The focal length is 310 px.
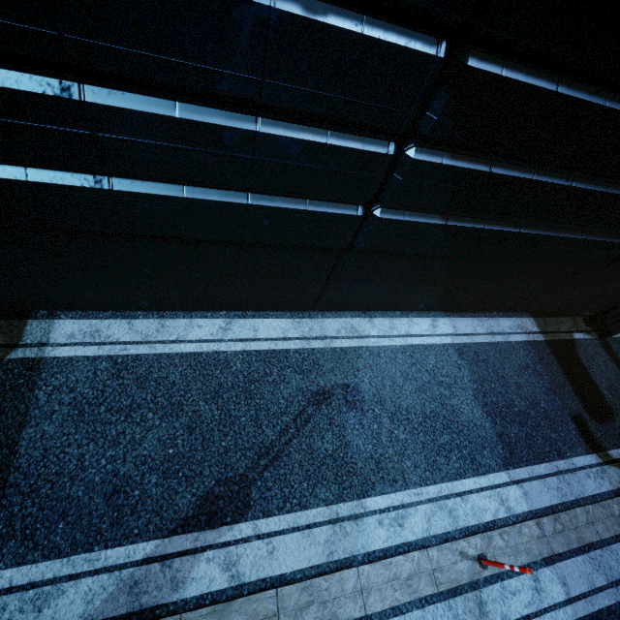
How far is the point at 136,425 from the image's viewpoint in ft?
16.2

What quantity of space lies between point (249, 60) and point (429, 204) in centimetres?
288

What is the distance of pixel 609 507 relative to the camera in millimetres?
6352

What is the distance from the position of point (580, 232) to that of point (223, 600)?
8202mm

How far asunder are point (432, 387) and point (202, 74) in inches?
260

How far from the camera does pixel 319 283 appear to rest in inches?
237

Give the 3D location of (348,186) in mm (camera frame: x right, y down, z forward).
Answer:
(479, -1546, 3879)

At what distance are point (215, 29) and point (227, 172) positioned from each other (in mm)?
1257

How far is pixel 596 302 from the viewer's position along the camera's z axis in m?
9.04

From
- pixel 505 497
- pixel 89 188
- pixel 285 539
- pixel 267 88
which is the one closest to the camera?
pixel 267 88

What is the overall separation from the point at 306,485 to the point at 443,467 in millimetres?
2702

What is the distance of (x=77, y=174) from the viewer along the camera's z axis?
10.9ft

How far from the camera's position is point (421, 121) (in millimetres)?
3389

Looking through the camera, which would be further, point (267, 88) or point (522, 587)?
point (522, 587)

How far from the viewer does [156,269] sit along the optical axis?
4980 mm

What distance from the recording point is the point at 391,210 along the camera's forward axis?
14.6ft

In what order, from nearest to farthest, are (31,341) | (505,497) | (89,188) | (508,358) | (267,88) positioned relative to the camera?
(267,88) < (89,188) < (31,341) < (505,497) < (508,358)

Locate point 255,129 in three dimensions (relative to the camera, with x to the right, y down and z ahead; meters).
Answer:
(-0.55, -1.81, 3.11)

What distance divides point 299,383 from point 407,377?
2.42 m

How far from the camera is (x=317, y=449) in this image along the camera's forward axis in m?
5.47

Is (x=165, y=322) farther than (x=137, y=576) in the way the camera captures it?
Yes

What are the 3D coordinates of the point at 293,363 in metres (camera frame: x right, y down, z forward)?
(-0.34, 1.08, 6.20)

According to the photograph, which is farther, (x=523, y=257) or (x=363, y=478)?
(x=523, y=257)
